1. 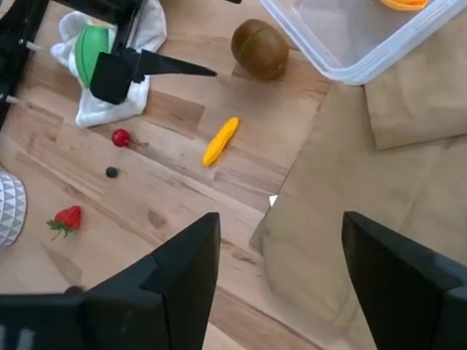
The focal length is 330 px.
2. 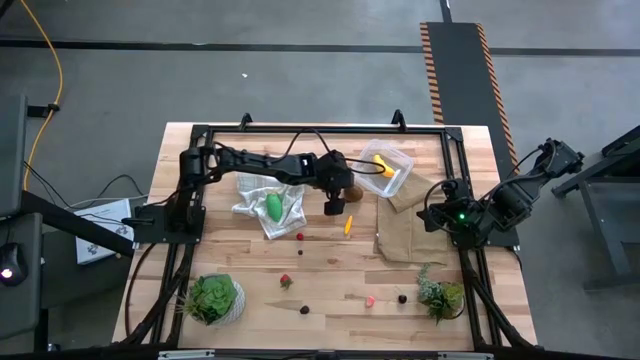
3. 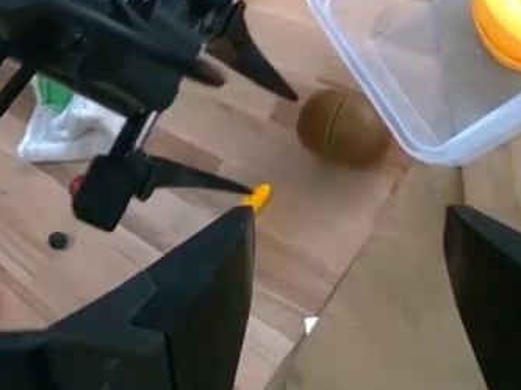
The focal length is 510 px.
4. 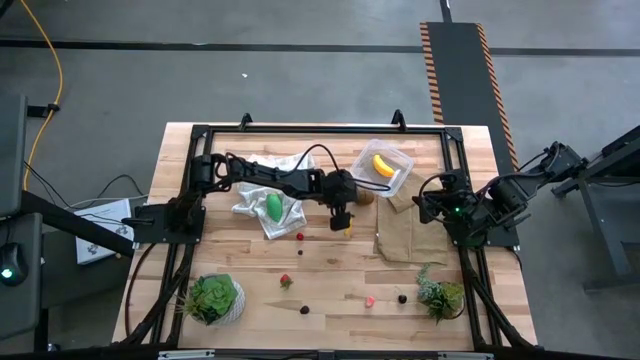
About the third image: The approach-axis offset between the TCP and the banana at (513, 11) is 241 millimetres.
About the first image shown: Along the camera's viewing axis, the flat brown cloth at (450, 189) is 272 millimetres out.
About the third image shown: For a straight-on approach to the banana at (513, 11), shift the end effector 122 millimetres right and 18 millimetres up.
